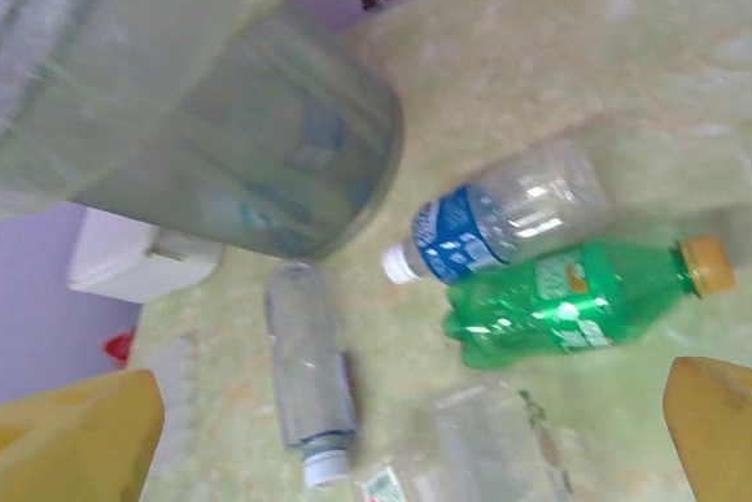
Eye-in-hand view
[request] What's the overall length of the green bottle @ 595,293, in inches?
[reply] 6.3 in
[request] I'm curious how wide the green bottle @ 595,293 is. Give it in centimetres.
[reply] 5.6 cm
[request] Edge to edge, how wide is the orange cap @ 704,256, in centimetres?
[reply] 1.9 cm
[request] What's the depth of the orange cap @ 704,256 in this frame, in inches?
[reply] 9.9 in
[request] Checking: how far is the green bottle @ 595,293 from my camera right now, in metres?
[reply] 0.264 m
